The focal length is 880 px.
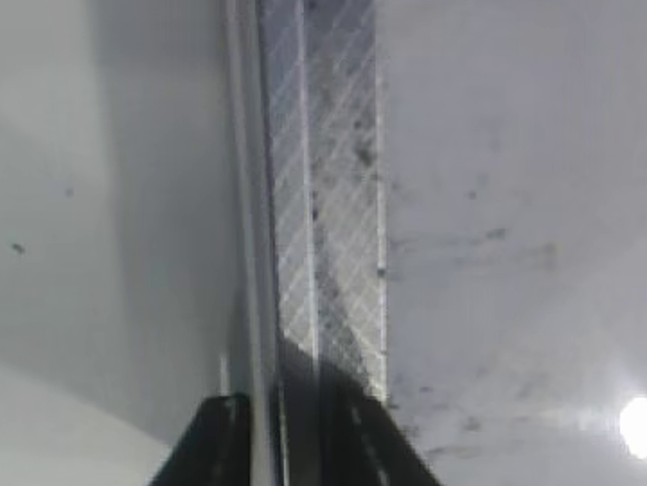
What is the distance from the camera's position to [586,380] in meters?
0.133

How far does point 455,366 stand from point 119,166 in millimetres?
53

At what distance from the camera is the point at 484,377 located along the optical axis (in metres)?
0.127

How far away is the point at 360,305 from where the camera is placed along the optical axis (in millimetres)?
116

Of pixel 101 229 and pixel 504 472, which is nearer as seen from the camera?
pixel 101 229

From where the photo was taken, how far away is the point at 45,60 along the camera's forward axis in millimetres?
102

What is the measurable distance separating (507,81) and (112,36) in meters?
0.049

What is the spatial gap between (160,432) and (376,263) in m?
0.038

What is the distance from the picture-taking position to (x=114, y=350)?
0.116 meters

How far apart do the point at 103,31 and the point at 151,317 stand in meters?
0.037

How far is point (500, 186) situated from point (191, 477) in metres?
0.055

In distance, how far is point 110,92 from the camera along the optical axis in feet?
0.345

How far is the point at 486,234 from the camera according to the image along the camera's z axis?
11.9 cm

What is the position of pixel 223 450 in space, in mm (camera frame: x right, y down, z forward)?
(-11, 23, 99)

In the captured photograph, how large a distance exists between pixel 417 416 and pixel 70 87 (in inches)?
2.53

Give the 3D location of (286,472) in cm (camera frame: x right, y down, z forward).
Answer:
(-0.5, 3.1, 12.1)

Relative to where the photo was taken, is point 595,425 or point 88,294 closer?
point 88,294

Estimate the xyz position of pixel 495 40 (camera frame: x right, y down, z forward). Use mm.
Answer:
(21, -25, 111)

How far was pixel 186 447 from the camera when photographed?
0.328ft

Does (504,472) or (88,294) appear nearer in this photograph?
(88,294)

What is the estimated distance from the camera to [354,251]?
0.114 m
